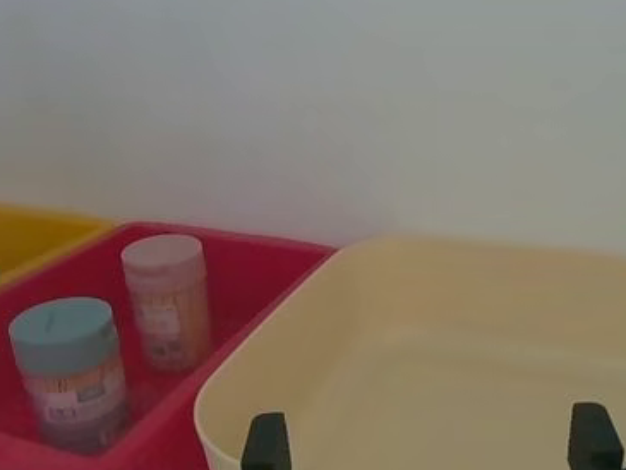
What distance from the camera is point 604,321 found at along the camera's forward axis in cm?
41.8

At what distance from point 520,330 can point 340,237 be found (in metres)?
0.144

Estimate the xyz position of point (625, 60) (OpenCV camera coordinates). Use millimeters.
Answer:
(177, -100, 370)

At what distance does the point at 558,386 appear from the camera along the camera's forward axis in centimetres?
41.1

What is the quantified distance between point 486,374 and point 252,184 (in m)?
0.216

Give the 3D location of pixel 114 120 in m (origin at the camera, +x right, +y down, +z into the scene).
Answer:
(-0.147, -0.084, 0.535)

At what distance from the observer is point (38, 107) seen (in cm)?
55.8

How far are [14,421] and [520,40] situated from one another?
0.375 meters

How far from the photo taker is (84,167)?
0.562 m

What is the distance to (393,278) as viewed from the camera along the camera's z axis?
1.524 ft

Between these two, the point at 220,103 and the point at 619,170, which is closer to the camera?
the point at 619,170

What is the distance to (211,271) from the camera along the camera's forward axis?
1.671ft

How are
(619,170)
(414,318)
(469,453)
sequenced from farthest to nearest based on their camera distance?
(414,318) > (619,170) > (469,453)

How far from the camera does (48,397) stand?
0.354 m

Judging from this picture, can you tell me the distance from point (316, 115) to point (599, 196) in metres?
0.194

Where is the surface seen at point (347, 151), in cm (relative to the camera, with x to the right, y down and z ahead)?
(2.4, -5.6, 46.6)

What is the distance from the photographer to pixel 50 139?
0.565 m

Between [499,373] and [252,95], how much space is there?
25.3cm

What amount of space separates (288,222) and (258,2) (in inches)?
5.94

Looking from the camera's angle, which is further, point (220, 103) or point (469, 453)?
point (220, 103)

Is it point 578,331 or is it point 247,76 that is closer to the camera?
point 578,331

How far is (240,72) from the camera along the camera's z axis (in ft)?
1.568

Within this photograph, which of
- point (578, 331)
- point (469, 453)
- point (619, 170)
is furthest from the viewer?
point (578, 331)
